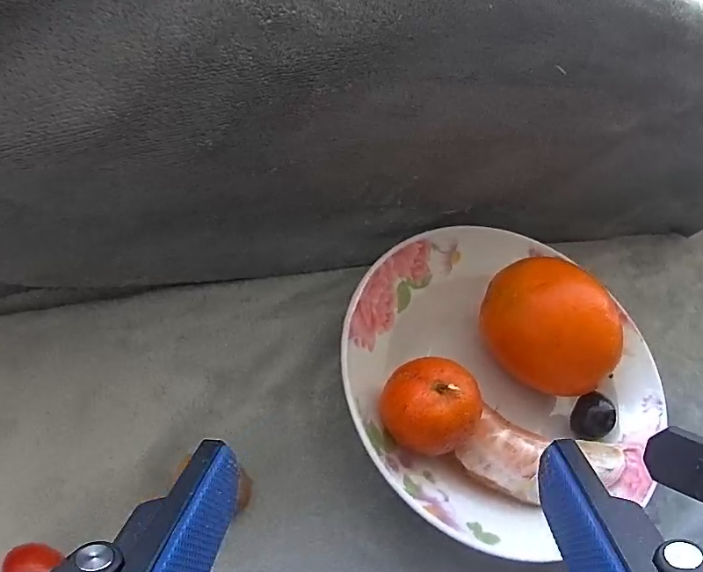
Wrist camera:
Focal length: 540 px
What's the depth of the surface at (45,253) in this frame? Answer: 0.214 m
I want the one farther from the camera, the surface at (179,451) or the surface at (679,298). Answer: the surface at (679,298)
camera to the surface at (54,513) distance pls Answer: 0.188 m
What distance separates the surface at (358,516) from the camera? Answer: 0.221 m
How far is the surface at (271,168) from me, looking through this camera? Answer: 0.218 m
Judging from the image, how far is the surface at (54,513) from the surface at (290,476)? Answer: 0.106 m
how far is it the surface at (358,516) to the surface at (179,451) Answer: 0.083 m
